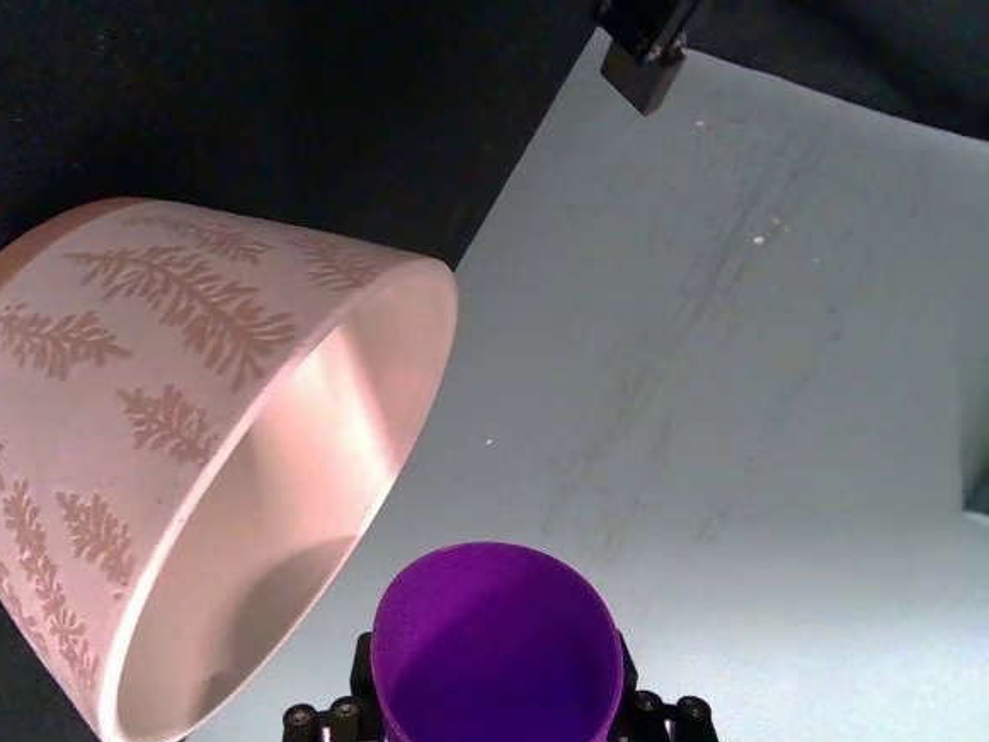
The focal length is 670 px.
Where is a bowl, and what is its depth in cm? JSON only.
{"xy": [157, 462], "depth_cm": 10.8}
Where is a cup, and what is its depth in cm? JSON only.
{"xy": [496, 683], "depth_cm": 16.6}
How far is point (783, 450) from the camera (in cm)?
68.2
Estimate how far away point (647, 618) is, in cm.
68.9
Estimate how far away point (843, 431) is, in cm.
67.5
